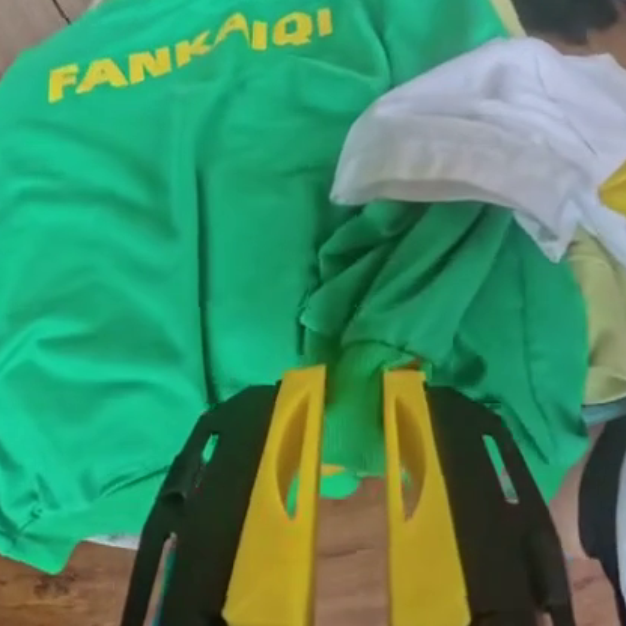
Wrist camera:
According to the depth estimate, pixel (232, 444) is 0.091 m from the camera.
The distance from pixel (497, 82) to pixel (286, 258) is 0.250 m.
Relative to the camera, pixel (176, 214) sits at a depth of 0.343 m.
